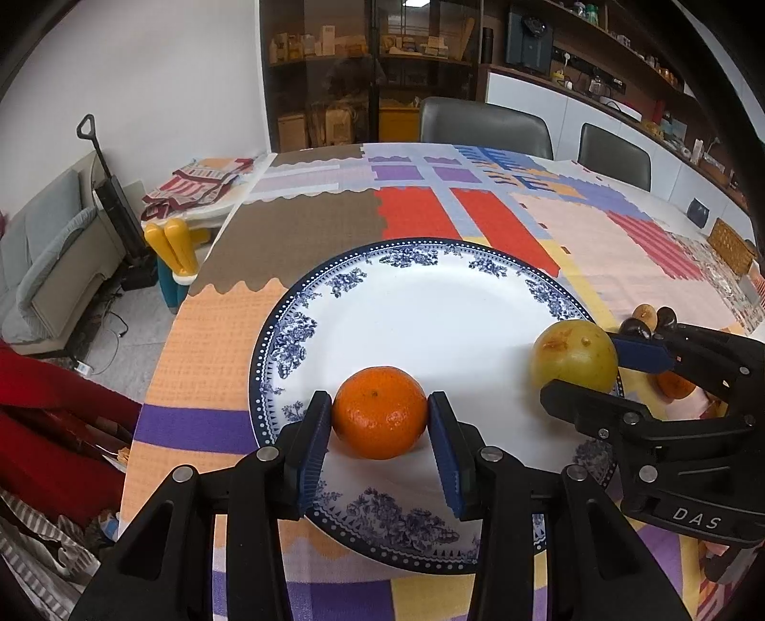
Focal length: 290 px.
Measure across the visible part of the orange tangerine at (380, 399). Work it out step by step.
True size: about 3.8 cm
Opposite edges: (380, 366), (380, 460)
Size in the image = 460 - 366 = 94 px
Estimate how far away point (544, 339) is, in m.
0.128
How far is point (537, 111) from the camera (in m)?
0.826
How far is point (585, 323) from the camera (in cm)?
11.9
